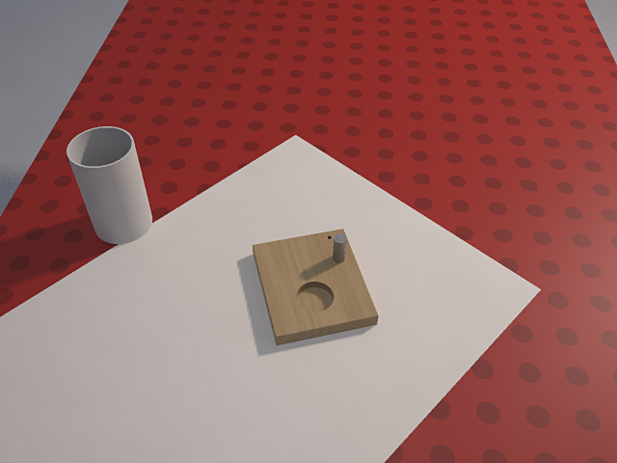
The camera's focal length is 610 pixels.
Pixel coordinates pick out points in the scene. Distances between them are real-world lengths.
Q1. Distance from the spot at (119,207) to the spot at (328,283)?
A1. approximately 8.5 inches

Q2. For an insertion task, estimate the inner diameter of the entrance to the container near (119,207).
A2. approximately 2.3 inches

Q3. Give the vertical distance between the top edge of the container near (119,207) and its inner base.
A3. approximately 4.0 inches

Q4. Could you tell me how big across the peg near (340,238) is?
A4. approximately 0.5 inches

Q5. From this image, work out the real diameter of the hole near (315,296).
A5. approximately 1.4 inches

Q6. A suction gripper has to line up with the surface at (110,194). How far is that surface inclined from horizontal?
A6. approximately 90°

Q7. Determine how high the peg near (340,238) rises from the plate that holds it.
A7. approximately 1.2 inches

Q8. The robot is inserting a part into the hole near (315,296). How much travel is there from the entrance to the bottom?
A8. approximately 0.4 inches

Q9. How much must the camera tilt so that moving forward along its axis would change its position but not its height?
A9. approximately 47°

